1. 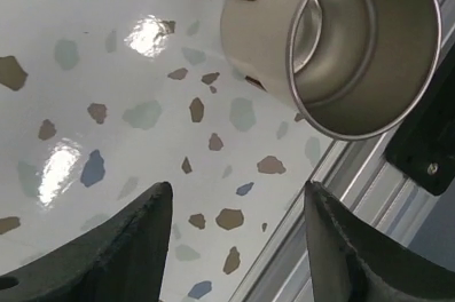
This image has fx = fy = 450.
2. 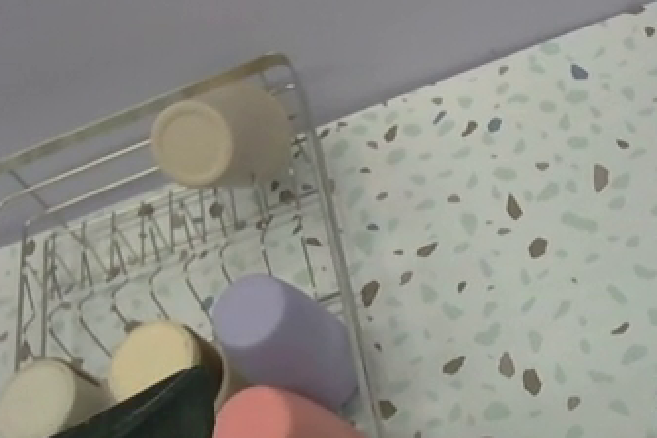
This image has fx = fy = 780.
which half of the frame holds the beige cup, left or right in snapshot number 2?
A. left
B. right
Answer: A
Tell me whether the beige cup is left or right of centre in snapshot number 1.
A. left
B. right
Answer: B
